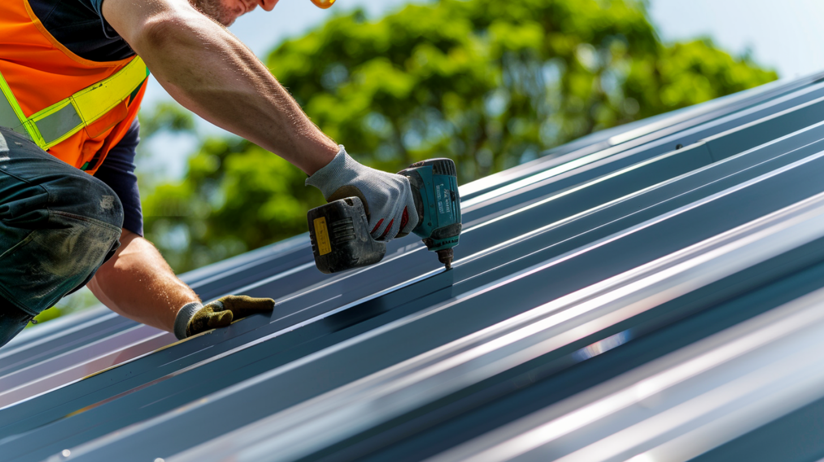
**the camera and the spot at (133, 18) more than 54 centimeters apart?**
Yes

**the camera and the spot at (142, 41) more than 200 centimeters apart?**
No

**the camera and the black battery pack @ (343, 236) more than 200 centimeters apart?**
No

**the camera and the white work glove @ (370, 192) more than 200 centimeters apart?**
No

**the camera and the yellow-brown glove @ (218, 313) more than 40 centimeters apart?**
Yes

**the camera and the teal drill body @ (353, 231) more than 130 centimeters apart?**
No

